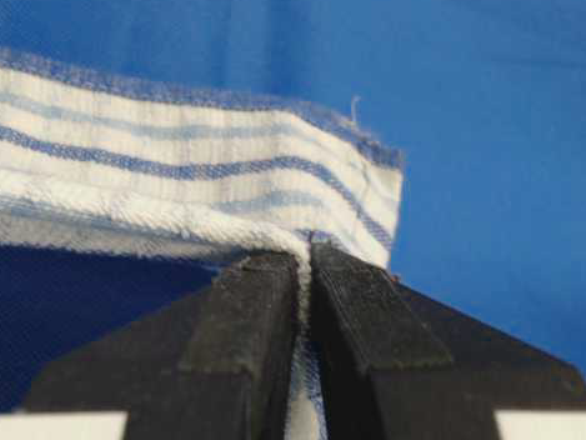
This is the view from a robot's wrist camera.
I'd like the distance from the camera to point (76, 69). (in cm) Relative to the camera, point (76, 69) sits at a depth of 23.5 cm.
Is the gap between the camera and point (575, 105) smaller than 10 cm? no
What's the depth of point (464, 85) in this frame (cm)? The estimated depth of point (464, 85) from the camera is 27.7 cm.
depth of point (1, 345)
(in cm) From the viewpoint of this photo, point (1, 345) is 20.8 cm away.
